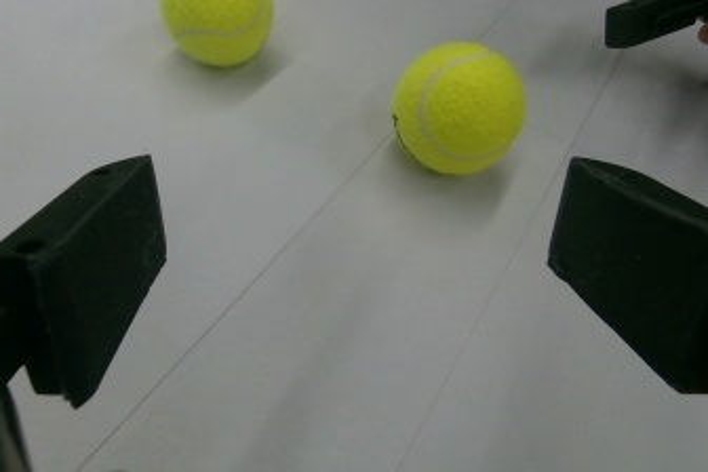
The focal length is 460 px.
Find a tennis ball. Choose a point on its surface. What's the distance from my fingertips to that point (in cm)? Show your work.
Where the fingertips would meet: pixel (348, 199), depth: about 10.8 cm
Tennis ball: pixel (458, 108), depth: about 20.8 cm
Forward = object depth - fingertip depth = 20.8 - 10.8 = 10.0 cm
Right of the fingertips: about 5.4 cm
Down from the fingertips: about -4.6 cm
Total distance = sqrt(forward^2 + right^2 + down^2) = sqrt(10.0^2 + 5.4^2 + (-4.6)^2) = 12.3 cm
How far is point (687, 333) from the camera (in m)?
0.068
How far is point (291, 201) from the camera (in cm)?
23.5
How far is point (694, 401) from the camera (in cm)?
19.5
